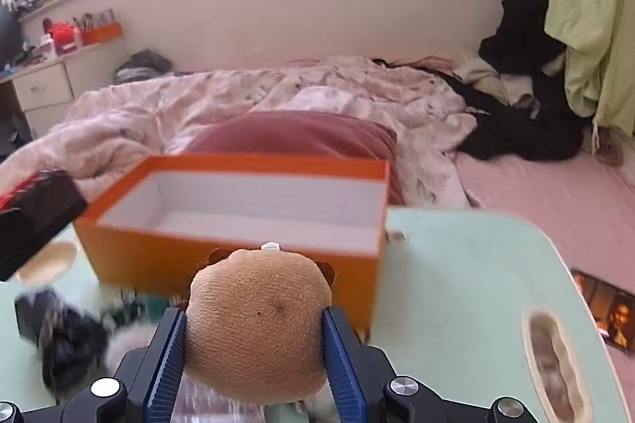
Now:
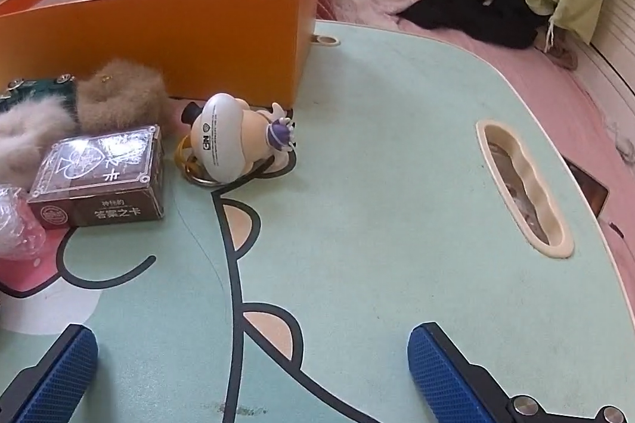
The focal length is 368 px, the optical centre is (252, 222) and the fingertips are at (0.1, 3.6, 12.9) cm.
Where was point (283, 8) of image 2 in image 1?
[367, 265]
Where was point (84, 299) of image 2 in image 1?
out of view
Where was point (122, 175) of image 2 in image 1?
[242, 418]
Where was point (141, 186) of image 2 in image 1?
out of view
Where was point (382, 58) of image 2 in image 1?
[443, 249]
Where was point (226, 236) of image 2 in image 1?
out of view
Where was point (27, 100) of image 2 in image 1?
[144, 320]
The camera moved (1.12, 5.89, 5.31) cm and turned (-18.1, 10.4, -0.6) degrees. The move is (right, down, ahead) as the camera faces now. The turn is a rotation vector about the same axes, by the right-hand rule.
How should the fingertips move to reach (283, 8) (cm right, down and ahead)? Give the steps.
Match in image 1: (367, 265)
Lens distortion: too large to triangulate
Estimated depth ~ 15.0 cm
Right of the camera ~ 1.4 cm
Down from the camera ~ -10.0 cm
Offset = (right, down, depth) - fingertips = (1.4, -10.0, 15.0) - (0.1, 3.6, 12.9) = (1.3, -13.6, 2.1) cm
Would the fingertips close on that exact spot? no
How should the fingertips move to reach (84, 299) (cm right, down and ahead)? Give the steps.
Match in image 1: out of view, so can't triangulate
Estimated depth ~ 12.4 cm
Right of the camera ~ -6.2 cm
Down from the camera ~ 2.9 cm
Offset = (right, down, depth) - fingertips = (-6.2, 2.9, 12.4) - (0.1, 3.6, 12.9) = (-6.3, -0.7, -0.5) cm
Would the fingertips close on that exact spot? no
